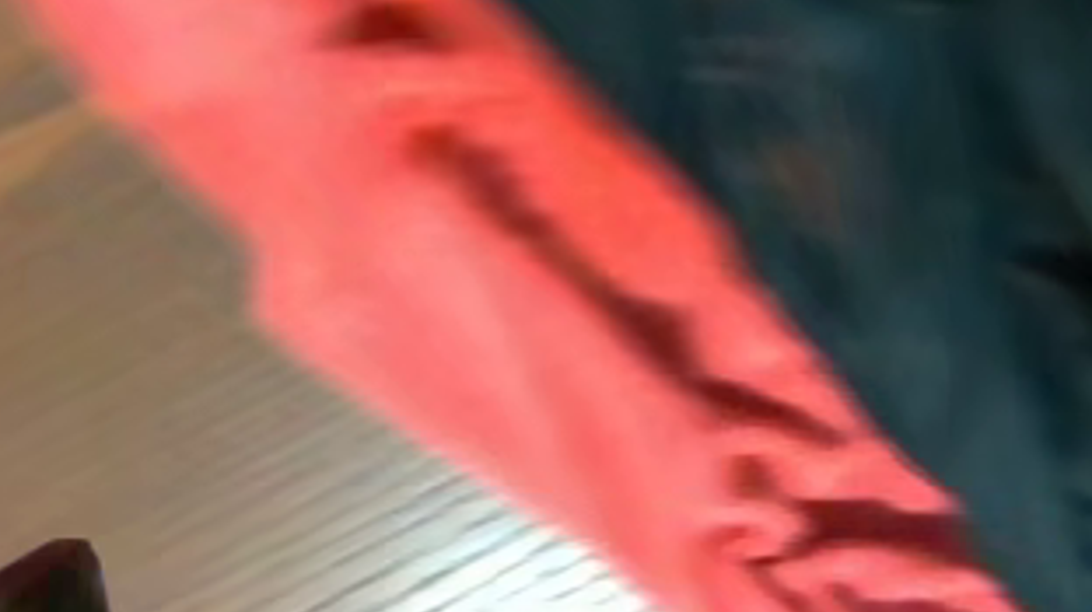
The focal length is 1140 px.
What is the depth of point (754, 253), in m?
0.211
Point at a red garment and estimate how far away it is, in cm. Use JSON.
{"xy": [505, 278], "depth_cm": 21.4}
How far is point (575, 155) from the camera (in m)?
0.211
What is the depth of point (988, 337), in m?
0.201
